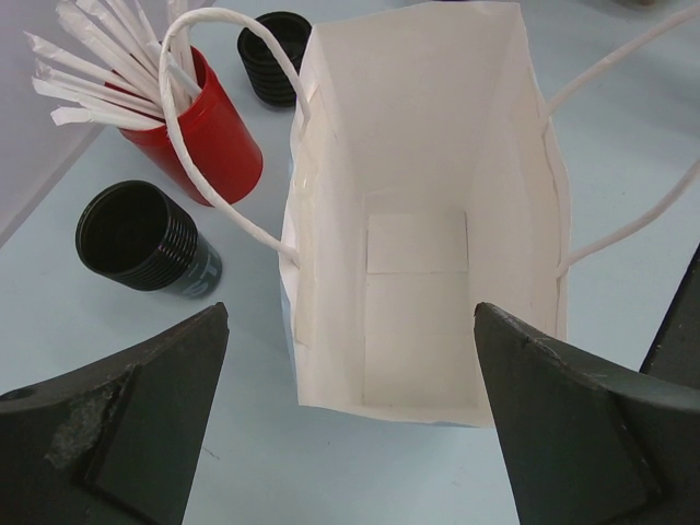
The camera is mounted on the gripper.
[request] If the gripper wants to line up with the bag at (x=429, y=210), which way should it move laterally?
a. right
b. left
[reply] a
[request] For the gripper to distance itself from the handle at (x=564, y=265), does it need to move left or right?
a. right
b. left
[reply] b
[request] Please state how far the red cup at (x=224, y=152) has to travel left/right, up/down and forward/back, in directions relative to the camera, to get to the handle at (x=564, y=265).
a. right by 22.8 centimetres, down by 11.8 centimetres, back by 25.7 centimetres
b. right by 22.8 centimetres, up by 11.8 centimetres, back by 25.7 centimetres
c. left by 22.8 centimetres, up by 11.8 centimetres, back by 25.7 centimetres
d. left by 22.8 centimetres, down by 11.8 centimetres, back by 25.7 centimetres
[reply] a
[request] Suppose the gripper extends 50 centimetres forward. Do the fingertips end up beyond the point level with the bag at (x=429, y=210)?
a. Yes
b. No
[reply] a
